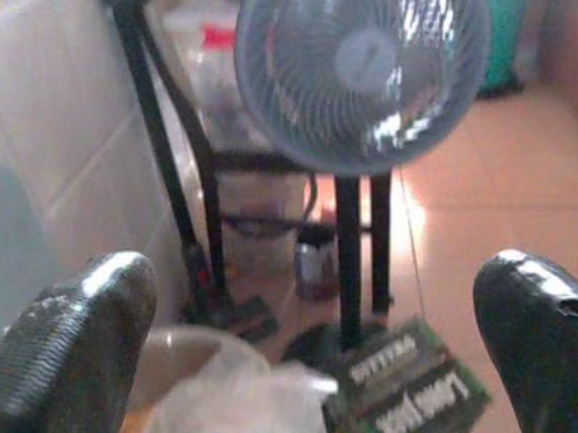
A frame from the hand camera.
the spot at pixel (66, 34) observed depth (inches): 28.4
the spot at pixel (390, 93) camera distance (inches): 20.4
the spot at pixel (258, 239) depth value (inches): 44.8
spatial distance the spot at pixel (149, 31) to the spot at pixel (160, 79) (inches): 3.5
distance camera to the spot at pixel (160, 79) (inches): 36.1
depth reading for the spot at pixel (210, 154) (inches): 38.0
